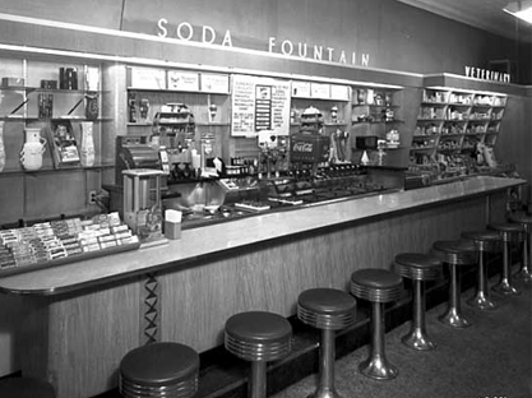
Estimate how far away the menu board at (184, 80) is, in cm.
486.5
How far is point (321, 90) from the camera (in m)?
6.279
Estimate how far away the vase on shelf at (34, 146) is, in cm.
388.9
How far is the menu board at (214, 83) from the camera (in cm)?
513.7
